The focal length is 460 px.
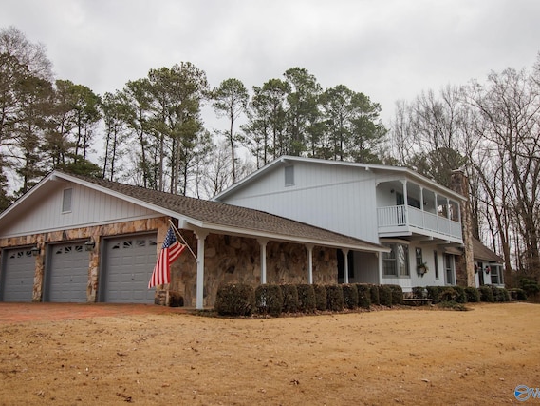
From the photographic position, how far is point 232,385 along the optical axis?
453 cm

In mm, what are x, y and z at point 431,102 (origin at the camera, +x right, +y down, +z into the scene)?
(11762, -7336, 33506)

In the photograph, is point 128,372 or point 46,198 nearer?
point 128,372

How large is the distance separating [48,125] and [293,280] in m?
13.3

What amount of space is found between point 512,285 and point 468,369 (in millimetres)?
29400

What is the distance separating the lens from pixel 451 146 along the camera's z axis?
1307 inches

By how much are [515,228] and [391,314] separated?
2619 cm

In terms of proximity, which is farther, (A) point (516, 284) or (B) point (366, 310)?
(A) point (516, 284)

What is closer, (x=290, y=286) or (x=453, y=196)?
(x=290, y=286)

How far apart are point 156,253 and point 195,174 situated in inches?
760

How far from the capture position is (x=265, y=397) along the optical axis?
4.23 m

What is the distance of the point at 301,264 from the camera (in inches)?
650

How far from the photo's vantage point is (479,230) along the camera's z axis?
3831 cm

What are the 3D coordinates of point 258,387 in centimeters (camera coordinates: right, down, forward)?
(-11, 181, 452)

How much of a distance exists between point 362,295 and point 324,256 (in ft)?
15.1

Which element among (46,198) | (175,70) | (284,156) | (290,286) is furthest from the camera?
(175,70)

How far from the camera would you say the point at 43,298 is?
15671 mm

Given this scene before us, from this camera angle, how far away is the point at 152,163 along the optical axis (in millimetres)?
30350

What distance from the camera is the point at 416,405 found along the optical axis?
428 cm

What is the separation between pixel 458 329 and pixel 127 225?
927 cm

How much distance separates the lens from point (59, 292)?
605 inches

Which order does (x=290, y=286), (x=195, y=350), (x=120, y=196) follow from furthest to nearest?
(x=120, y=196) > (x=290, y=286) > (x=195, y=350)

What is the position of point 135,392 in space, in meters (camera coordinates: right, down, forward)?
(-1.22, 1.71, 4.16)
